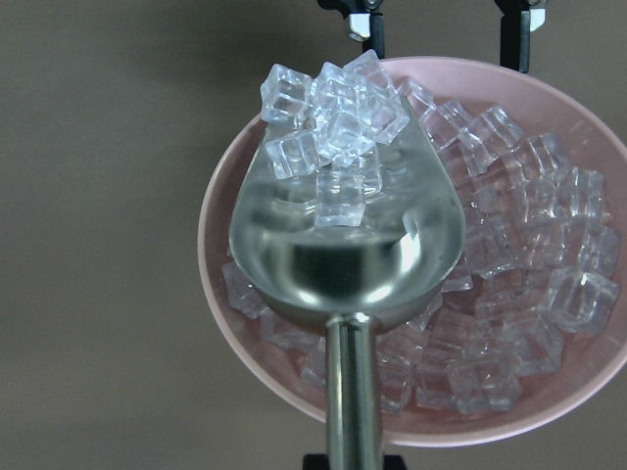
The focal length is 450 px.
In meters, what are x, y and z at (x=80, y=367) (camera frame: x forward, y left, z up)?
(0.263, 0.136, -0.078)

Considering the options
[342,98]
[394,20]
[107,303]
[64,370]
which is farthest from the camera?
[394,20]

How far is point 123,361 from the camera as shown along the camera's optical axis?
26.6cm

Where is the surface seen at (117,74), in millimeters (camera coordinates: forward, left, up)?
(385, 168, 135)

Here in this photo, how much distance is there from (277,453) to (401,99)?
7.62 inches

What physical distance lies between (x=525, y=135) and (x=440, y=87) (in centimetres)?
5.5

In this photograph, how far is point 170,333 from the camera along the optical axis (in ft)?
0.905

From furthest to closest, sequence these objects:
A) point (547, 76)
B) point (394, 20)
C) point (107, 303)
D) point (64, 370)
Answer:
1. point (394, 20)
2. point (547, 76)
3. point (107, 303)
4. point (64, 370)

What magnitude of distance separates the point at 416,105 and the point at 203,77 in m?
0.208

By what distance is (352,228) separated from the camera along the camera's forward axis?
16.3 cm

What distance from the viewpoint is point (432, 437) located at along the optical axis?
0.555 feet

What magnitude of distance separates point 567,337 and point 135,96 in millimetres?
350

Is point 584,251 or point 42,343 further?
point 42,343

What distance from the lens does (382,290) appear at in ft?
0.501

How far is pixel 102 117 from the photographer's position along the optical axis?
0.360m

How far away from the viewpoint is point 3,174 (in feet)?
1.077

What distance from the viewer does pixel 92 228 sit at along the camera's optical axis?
30.9 centimetres

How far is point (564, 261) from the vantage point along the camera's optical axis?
0.741 feet

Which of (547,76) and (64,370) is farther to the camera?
(547,76)

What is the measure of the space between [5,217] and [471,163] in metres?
0.308

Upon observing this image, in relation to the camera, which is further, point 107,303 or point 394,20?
point 394,20

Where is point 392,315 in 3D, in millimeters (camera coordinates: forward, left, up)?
(154, -26, -28)

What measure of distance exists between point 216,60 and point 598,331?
0.351 meters
